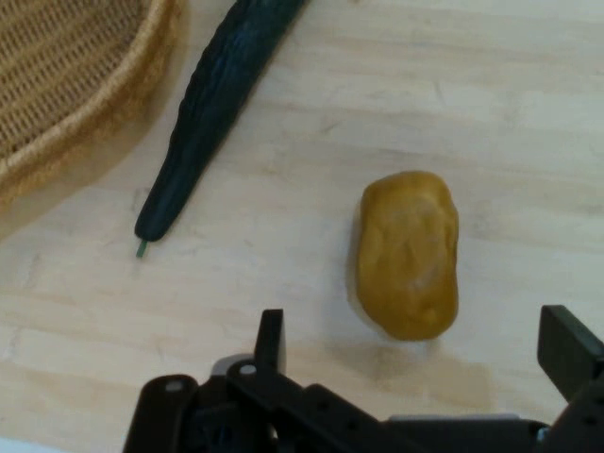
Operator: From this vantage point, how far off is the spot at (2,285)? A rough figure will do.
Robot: Around 381 millimeters.
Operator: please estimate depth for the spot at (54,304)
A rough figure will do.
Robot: Around 374 millimeters.
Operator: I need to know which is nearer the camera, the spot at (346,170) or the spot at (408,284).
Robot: The spot at (408,284).
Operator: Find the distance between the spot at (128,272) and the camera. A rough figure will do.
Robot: Around 370 millimeters.
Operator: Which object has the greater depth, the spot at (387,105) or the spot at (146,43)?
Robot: The spot at (387,105).
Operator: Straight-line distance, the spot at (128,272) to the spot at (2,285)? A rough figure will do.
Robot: Around 88 millimeters.
